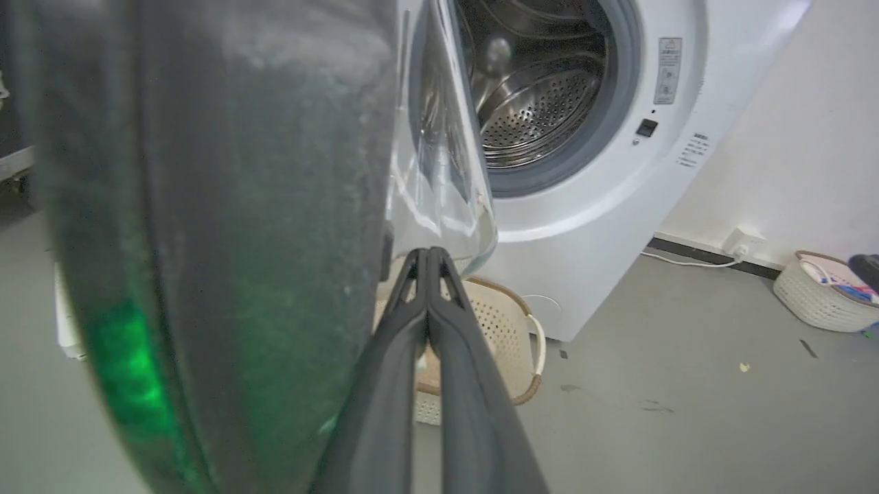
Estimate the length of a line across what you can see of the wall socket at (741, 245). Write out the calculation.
True span: about 10.5 cm
Edge pixels: (732, 255), (756, 231)
Span in the image = sqrt((756 - 732)^2 + (255 - 231)^2) = 34 px
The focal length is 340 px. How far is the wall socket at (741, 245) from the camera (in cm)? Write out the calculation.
Depth = focal length * true span / span in the image = 340 * 10.5 / 34 = 105.0 cm
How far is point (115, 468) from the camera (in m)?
0.424
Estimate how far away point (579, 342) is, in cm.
76.8
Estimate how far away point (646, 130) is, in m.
0.463
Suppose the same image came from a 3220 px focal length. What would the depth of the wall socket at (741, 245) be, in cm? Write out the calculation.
Depth = focal length * true span / span in the image = 3220 * 10.5 / 34 = 994.4 cm
